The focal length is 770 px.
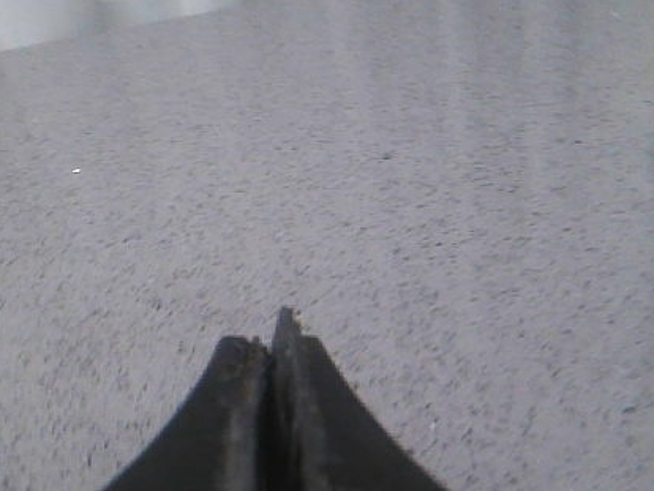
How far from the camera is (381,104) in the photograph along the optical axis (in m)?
0.48

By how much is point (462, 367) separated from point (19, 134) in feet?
1.21

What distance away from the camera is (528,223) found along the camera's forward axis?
35.5 cm

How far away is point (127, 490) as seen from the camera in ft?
0.25

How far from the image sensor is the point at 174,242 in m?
0.38

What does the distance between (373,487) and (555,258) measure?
270 mm

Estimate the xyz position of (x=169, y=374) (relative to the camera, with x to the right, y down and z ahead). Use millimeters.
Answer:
(-61, 50, 301)

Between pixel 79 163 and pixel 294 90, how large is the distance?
0.15m

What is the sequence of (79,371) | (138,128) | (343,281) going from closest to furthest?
(79,371), (343,281), (138,128)

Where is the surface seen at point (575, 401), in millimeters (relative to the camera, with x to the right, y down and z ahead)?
(82, 52, 267)

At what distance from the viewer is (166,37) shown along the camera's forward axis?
2.148 feet

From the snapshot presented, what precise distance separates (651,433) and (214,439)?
205 millimetres

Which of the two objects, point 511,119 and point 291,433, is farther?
point 511,119

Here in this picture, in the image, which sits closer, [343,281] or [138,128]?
[343,281]

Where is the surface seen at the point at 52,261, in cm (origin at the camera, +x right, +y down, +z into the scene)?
(-13.6, 0.8, 37.9)

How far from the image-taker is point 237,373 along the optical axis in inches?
4.18

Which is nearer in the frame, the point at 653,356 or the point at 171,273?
the point at 653,356

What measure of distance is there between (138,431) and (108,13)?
53.4 cm

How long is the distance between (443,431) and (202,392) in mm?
175

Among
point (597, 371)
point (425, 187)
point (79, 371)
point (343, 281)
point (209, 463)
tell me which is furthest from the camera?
point (425, 187)

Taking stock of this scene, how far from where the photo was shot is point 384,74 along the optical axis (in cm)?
51.8

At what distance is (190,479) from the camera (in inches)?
3.04

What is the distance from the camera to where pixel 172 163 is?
450 mm
